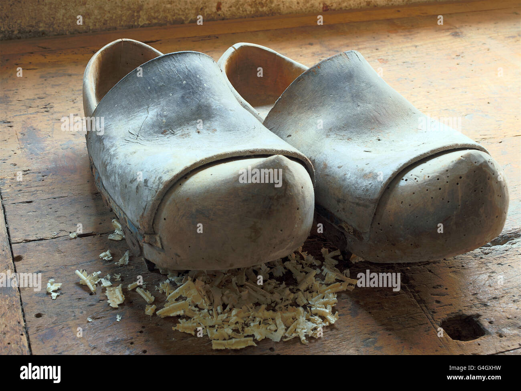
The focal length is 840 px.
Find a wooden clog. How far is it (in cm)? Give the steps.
Pixel: (374, 157)
Endpoints: (229, 49), (485, 243)
Span in pixels = √((485 − 229)² + (243 − 49)²) = 321 px
Actual span ≈ 18.9 cm
Depth = focal length × actual span / span in pixels = 840 × 18.9 / 321 = 49.5 cm
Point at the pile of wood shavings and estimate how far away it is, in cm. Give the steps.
Pixel: (257, 300)
Endpoints: (147, 312), (352, 289)
Span in pixels = √((352 − 147)² + (312 − 289)²) = 206 px
Actual span ≈ 11.8 cm
Depth = focal length × actual span / span in pixels = 840 × 11.8 / 206 = 48.1 cm
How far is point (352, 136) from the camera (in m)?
0.521
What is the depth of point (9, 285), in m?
0.491
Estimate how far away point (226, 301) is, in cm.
47.8
